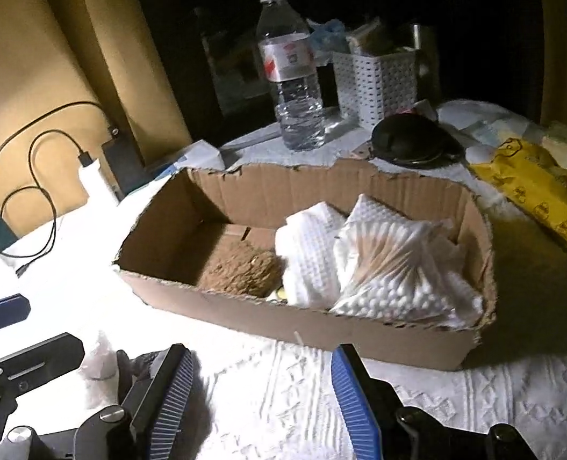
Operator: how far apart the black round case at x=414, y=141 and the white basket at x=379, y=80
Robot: ~115 millimeters.
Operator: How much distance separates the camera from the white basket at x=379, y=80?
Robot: ~394 millimeters.
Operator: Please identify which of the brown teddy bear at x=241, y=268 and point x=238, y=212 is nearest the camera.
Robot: The brown teddy bear at x=241, y=268.
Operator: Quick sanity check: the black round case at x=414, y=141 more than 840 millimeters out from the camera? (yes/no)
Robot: No.
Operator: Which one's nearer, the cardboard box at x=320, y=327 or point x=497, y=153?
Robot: The cardboard box at x=320, y=327.
